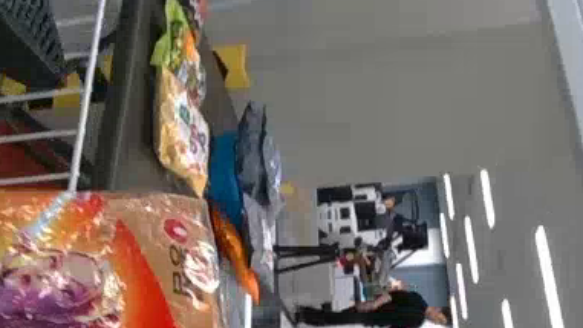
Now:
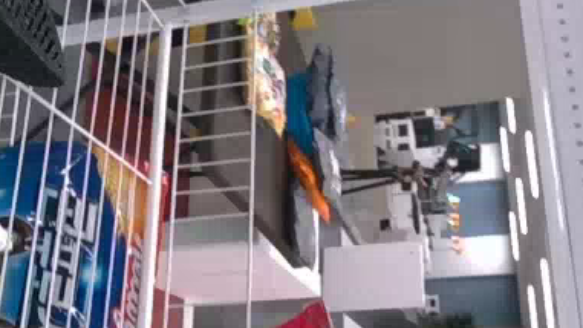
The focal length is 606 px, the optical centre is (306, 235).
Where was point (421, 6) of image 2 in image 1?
[364, 69]
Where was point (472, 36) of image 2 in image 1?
[417, 103]
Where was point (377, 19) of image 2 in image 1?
[316, 81]
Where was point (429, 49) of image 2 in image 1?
[372, 117]
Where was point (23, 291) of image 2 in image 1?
out of view
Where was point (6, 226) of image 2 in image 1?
out of view
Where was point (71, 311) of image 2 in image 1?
out of view
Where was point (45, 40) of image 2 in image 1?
on the gripper
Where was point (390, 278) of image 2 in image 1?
out of view
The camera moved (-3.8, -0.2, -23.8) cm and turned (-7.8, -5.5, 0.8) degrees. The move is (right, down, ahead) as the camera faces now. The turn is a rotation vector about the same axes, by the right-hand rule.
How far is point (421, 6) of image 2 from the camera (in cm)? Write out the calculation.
Same point in image 1: (364, 69)
Lens distortion: small
With the camera's turn undone = (364, 69) rotated by (7.8, 5.5, -0.8) degrees = (425, -28)
Shift in y = -28 − 6 = -34 px
Pixels from centre = -28 − 235 = -263 px
Depth = (focal length × move down − pixels from centre × move ahead) / shift = (606 × (-0.2) − (-263) × (-23.8)) / (-34) = (-121.2 − 6259.4) / (-34) = -6380.6 / (-34) = 187.7 cm
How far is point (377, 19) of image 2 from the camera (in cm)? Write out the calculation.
Same point in image 1: (316, 81)
Lens distortion: small
With the camera's turn undone = (316, 81) rotated by (7.8, 5.5, -0.8) degrees = (373, -12)
Shift in y = -12 − 19 = -31 px
Pixels from centre = -12 − 235 = -247 px
Depth = (focal length × move down − pixels from centre × move ahead) / shift = (606 × (-0.2) − (-247) × (-23.8)) / (-31) = (-121.2 − 5878.6) / (-31) = -5999.8 / (-31) = 193.5 cm
